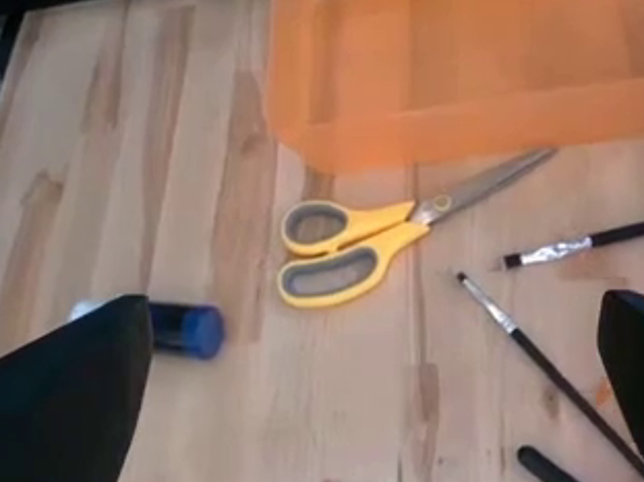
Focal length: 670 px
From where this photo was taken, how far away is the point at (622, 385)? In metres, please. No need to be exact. 0.10 metres.
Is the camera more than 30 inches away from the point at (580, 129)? No.
